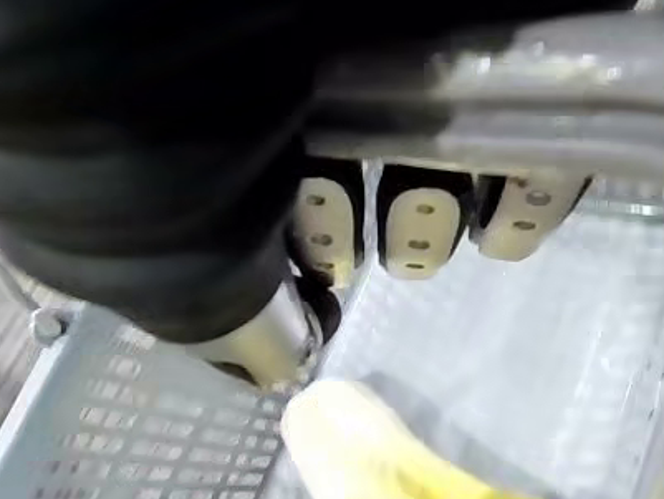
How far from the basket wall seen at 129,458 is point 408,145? roughly 28.8 centimetres
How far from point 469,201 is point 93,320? roughly 22.4 centimetres
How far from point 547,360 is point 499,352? roughly 2.9 centimetres
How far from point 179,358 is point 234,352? roughly 21.7 centimetres
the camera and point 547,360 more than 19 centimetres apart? yes
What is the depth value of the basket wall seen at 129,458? roughly 28.3 centimetres
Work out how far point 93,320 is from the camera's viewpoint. roughly 25.5 centimetres
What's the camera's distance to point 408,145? roughly 6.3 centimetres
